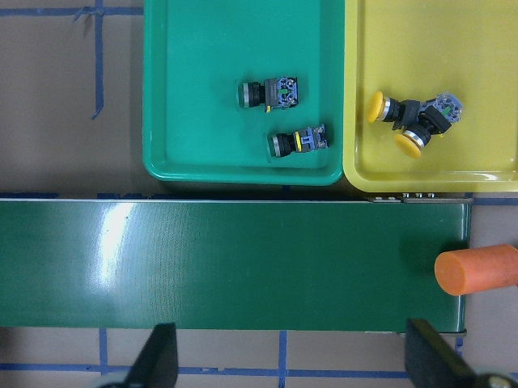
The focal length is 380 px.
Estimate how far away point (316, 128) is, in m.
0.45
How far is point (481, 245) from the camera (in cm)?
49.5
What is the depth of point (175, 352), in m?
0.14
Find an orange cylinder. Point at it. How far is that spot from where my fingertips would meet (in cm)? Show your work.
Where the fingertips would meet: pixel (288, 329), depth ≈ 16.0 cm
Orange cylinder: pixel (464, 271), depth ≈ 40.2 cm
Forward = object depth - fingertip depth = 40.2 - 16.0 = 24.2 cm
Right of the fingertips ≈ 20.6 cm
Down from the fingertips ≈ 2.5 cm
Total distance = sqrt(forward^2 + right^2 + down^2) = sqrt(24.2^2 + 20.6^2 + 2.5^2) = 31.9 cm
